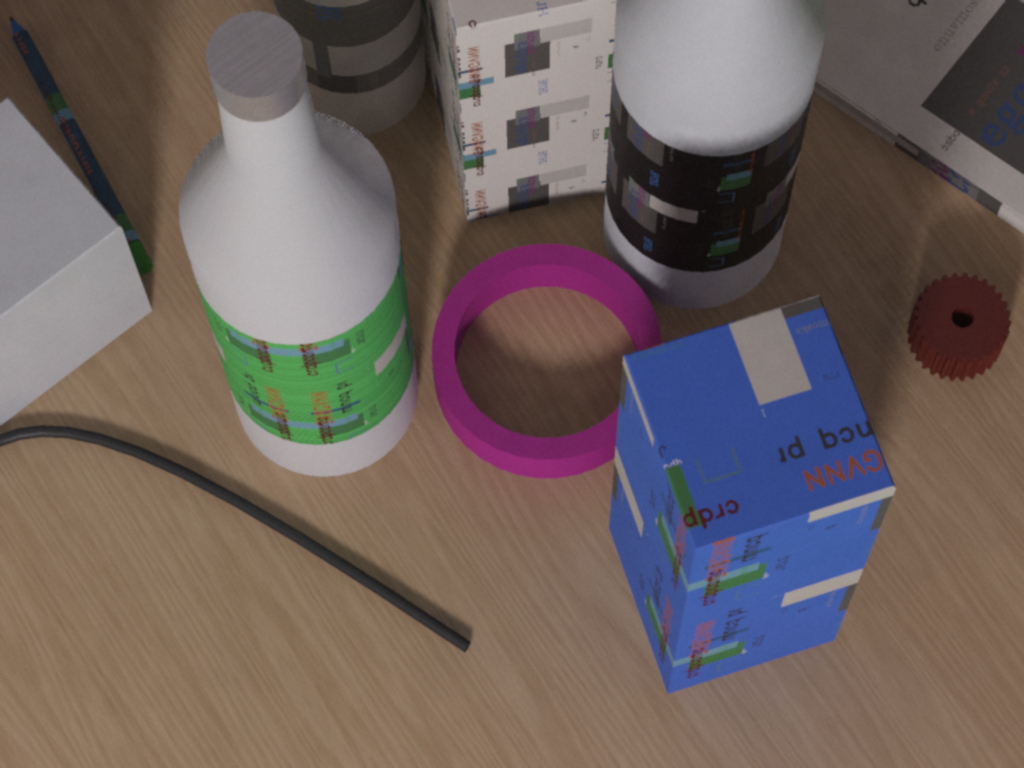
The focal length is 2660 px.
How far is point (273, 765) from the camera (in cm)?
105.2
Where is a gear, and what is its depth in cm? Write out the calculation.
Position in the image: (958, 327)
Opposite edges: (938, 373), (978, 281)
Size in pixels = sqrt((978 - 938)**2 + (373 - 281)**2) = 100 px
Physical size ~ 4.1 cm
Distance = focal length * physical size / size in pixels = 2660 * 4.1 / 100 = 109.1 cm
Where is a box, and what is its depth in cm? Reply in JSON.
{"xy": [744, 491], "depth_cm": 88.2}
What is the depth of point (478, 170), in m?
1.087
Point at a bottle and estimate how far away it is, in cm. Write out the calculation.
Position in the image: (298, 261)
Opposite edges: (192, 268), (397, 217)
Size in pixels = sqrt((397 - 192)**2 + (268 - 217)**2) = 211 px
Physical size ~ 7.3 cm
Distance = focal length * physical size / size in pixels = 2660 * 7.3 / 211 = 92.0 cm
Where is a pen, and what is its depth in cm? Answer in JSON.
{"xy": [78, 143], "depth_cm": 113.9}
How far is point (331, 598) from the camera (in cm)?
107.6
